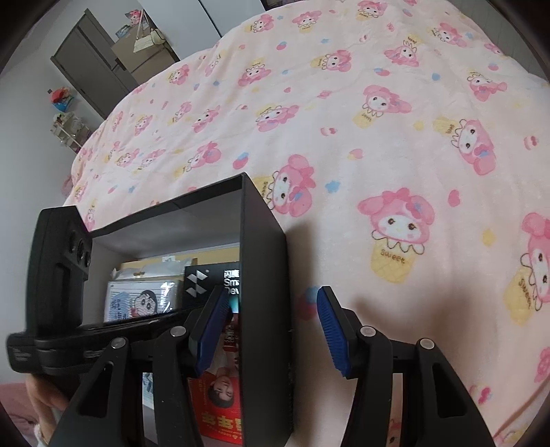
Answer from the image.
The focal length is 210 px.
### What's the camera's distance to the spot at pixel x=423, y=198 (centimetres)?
roughly 16.9 cm

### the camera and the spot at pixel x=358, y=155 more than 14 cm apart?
yes

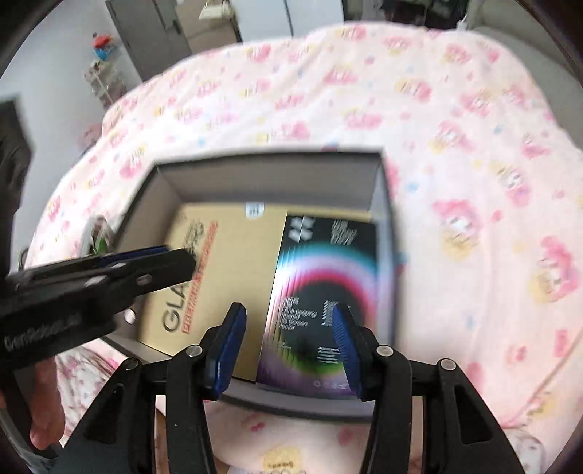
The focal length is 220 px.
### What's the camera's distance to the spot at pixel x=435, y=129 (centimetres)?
roughly 31.9 cm

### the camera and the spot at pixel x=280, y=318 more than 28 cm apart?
no

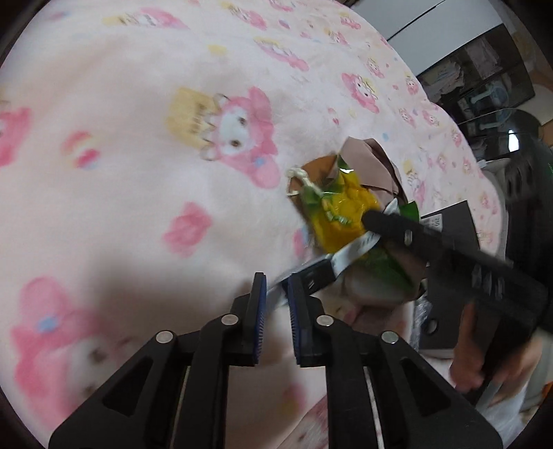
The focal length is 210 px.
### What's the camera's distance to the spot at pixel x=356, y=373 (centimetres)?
roughly 4.8 cm

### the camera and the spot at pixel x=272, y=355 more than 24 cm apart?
no

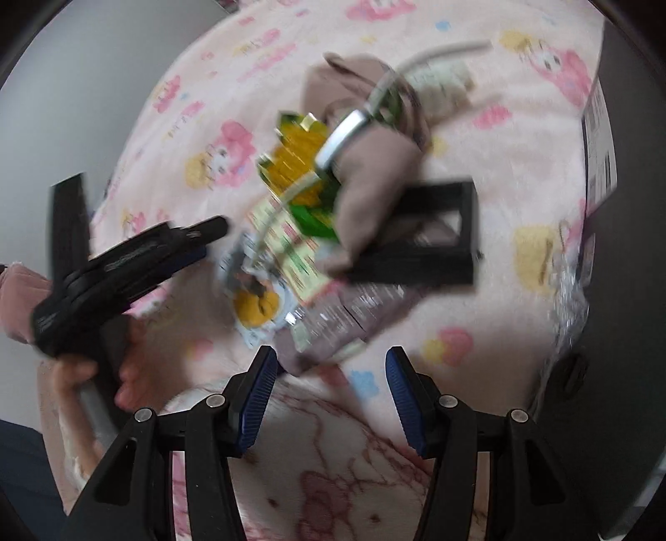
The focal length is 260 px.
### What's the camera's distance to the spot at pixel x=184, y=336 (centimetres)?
roughly 19.7 cm

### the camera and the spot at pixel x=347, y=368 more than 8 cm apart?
yes

